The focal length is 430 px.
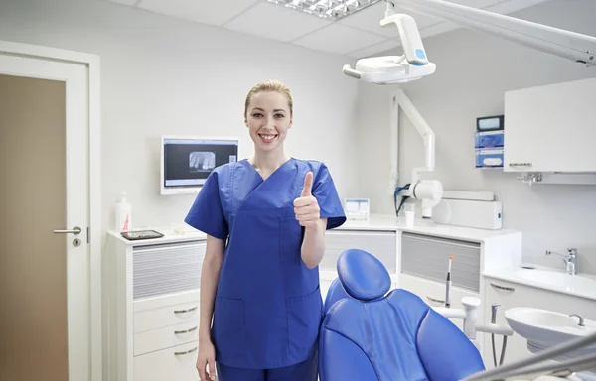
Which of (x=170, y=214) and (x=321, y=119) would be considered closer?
(x=170, y=214)

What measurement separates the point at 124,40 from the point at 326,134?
1.70 meters

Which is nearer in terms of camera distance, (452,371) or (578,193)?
(452,371)

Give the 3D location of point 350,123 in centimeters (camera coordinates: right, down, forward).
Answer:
(46, -59, 378)

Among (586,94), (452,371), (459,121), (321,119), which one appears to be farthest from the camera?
(321,119)

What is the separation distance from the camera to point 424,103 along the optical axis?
3266 mm

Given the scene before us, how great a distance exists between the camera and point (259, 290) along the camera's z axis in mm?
1266

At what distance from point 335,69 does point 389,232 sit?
5.11 ft

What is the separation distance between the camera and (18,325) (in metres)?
2.32

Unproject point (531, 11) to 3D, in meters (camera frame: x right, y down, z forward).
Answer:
(1.41, -1.08, 2.58)

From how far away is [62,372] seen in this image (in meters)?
2.45

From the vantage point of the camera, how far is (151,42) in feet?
8.84

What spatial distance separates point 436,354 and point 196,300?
5.03ft

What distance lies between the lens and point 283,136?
133cm

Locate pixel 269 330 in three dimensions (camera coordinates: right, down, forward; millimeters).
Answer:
(-84, 415, 1260)

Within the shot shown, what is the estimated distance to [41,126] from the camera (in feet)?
7.73

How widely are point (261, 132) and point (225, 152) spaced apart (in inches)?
63.0

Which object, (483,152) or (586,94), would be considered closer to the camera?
(586,94)

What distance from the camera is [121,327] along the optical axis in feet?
7.61

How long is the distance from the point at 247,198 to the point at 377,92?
2648 millimetres

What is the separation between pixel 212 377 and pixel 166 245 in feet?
3.86

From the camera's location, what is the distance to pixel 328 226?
4.76 feet

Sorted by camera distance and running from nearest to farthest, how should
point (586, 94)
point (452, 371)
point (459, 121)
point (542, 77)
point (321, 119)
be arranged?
1. point (452, 371)
2. point (586, 94)
3. point (542, 77)
4. point (459, 121)
5. point (321, 119)
